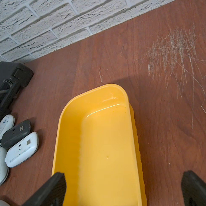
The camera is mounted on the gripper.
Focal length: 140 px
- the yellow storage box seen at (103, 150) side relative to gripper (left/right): left
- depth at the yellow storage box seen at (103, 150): 30.5 cm
